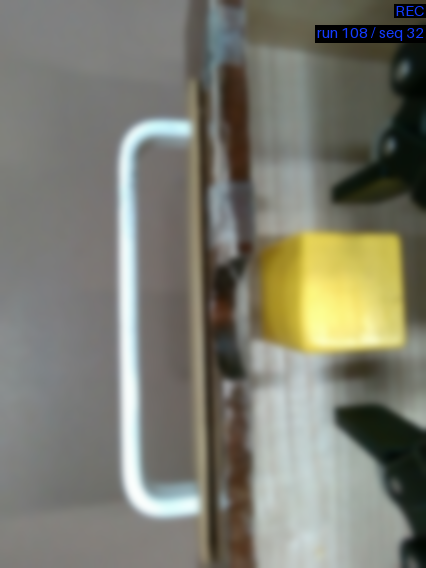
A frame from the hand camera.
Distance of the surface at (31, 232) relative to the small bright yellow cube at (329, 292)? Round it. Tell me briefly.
It's about 9 inches.
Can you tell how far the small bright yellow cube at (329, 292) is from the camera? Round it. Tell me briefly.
I'd estimate 5 inches.
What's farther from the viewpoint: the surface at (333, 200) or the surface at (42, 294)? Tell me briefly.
That would be the surface at (42, 294).
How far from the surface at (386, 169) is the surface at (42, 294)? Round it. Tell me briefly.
Roughly 10 inches in a straight line.
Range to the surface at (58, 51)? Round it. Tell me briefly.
Depth: 11 inches.
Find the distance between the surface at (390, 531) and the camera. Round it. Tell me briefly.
Roughly 8 inches.
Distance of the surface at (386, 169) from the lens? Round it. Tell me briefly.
Close to 4 inches.
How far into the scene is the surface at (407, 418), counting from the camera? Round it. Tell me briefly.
Estimated at 8 inches.
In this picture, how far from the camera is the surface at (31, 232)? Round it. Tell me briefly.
Somewhere near 10 inches.
